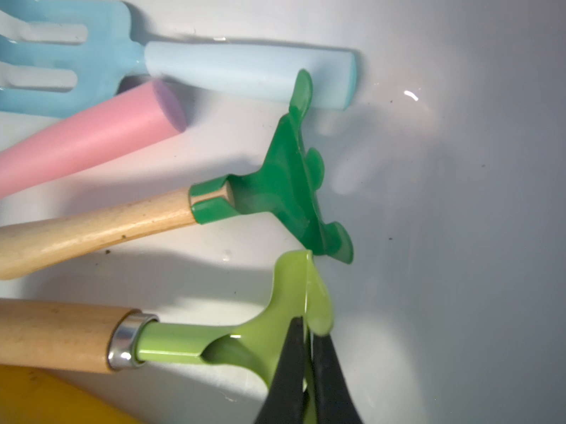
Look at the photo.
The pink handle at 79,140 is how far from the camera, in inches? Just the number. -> 4.7
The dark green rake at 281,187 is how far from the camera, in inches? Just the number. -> 4.2
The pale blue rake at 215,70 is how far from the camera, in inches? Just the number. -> 4.9
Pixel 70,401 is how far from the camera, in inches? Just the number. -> 4.8
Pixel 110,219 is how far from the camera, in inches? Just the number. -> 4.3
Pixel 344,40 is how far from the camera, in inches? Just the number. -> 4.7
